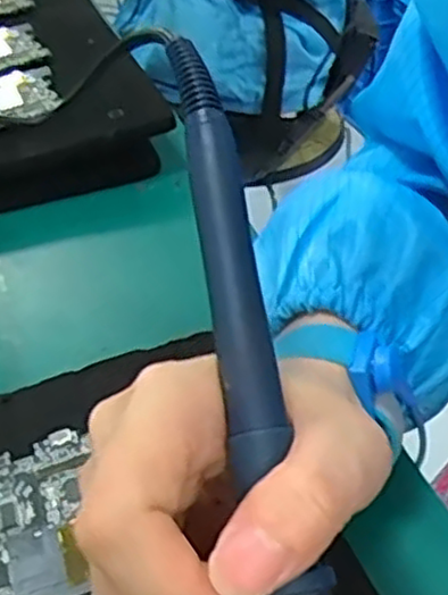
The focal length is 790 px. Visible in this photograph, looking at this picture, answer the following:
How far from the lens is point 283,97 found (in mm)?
953

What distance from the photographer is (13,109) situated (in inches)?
19.14

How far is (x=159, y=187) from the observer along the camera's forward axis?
0.480 meters

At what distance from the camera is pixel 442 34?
0.318 meters

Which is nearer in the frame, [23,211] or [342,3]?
[23,211]

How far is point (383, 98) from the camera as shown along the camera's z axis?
0.349 meters

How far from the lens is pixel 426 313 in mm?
289

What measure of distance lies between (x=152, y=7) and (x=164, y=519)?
0.914 meters

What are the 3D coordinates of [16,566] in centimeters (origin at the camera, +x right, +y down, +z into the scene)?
(-6.9, 9.1, 26.9)

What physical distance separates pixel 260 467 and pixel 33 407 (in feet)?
0.580

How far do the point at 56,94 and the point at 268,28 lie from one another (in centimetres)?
48.0

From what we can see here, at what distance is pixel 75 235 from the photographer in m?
0.456

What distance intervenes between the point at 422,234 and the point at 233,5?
0.717m

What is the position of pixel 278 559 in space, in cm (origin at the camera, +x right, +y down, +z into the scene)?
(1.2, 5.6, 16.6)

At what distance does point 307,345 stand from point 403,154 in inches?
5.19

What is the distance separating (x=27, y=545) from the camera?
0.901 feet

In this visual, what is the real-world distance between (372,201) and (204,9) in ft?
2.251

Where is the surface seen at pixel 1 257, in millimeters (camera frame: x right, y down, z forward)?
(-122, -22, 444)

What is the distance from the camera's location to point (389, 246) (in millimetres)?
287
